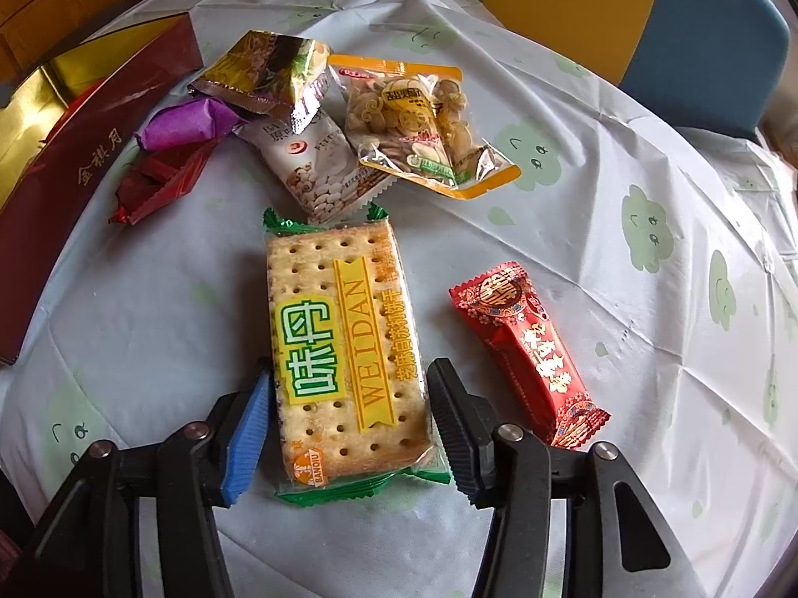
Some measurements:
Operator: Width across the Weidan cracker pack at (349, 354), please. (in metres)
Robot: Approximately 0.047m.
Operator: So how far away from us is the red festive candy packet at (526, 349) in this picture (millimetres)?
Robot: That's 110mm.
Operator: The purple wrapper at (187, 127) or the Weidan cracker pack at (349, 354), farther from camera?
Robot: The purple wrapper is farther.
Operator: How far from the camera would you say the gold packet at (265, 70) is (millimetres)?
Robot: Close to 160mm.
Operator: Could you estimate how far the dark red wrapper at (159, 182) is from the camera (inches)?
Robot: Roughly 5.0in from the viewpoint.
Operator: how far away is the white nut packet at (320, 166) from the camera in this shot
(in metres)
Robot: Roughly 0.144m from the viewpoint.
